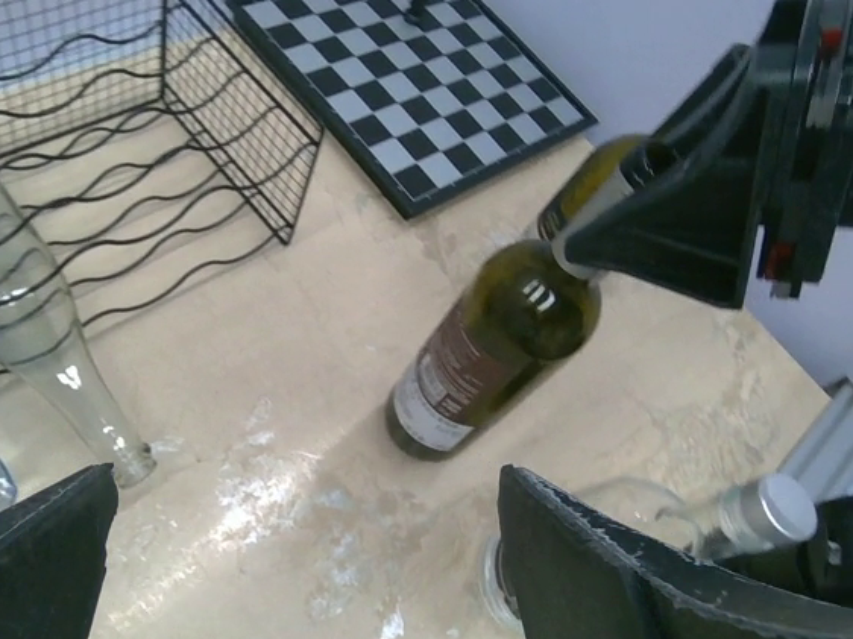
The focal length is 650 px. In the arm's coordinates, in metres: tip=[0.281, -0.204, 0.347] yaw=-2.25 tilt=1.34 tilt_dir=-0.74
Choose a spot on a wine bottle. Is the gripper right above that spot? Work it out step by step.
Wine bottle: at (521, 322)
Spot straight below the gripper: (194, 636)
Error right in the image ~ 0.143 m
Error up in the image ~ 0.138 m
Image right, in the arm's axes = (cos(yaw), sin(yaw)) = (cos(-2.25), sin(-2.25)) = (-0.628, -0.778)
Image up, in the arm's axes = (-sin(yaw), cos(yaw)) = (0.778, -0.628)
Move = error right * image right + error up * image up = 0.143 * (-0.628, -0.778) + 0.138 * (0.778, -0.628) = (0.018, -0.198) m
New position = tip + move = (0.281, -0.204) + (0.018, -0.198) = (0.299, -0.402) m
Distance to move = sqrt(0.018**2 + (-0.198)**2) = 0.199 m
Lined up (within 0.02 m)? 0.199 >= 0.02, so no
